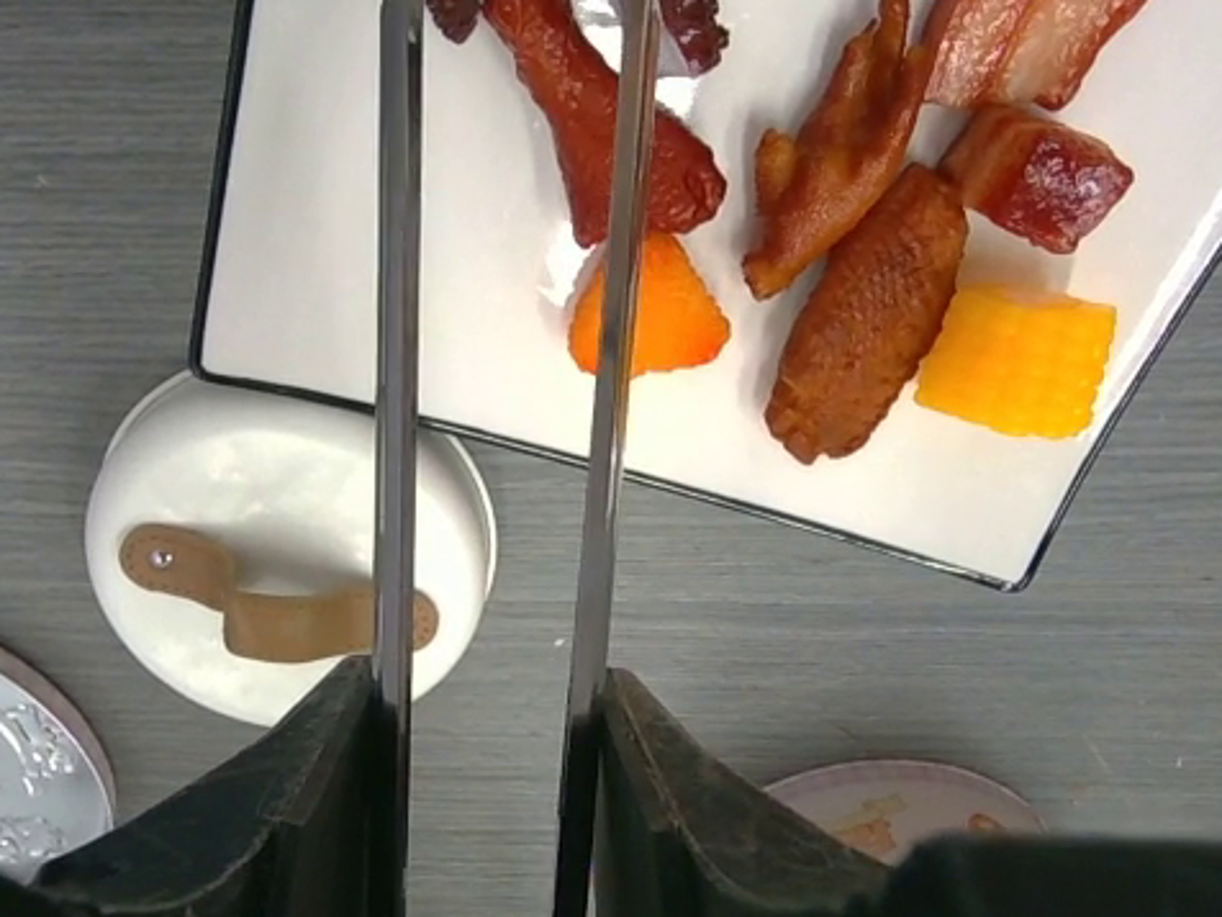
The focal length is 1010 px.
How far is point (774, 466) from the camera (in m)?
0.246
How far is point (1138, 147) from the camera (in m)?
0.208
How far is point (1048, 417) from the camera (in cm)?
20.9
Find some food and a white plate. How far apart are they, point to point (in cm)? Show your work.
Food: pixel (820, 175), depth: about 20.4 cm
White plate: pixel (1197, 96), depth: about 20.2 cm
Offset in the image plane: about 7.8 cm
Depth offset = 20.4 - 20.2 = 0.2 cm
Total distance = sqrt(offset in the image plane^2 + depth offset^2) = sqrt(7.8^2 + 0.2^2) = 7.8 cm
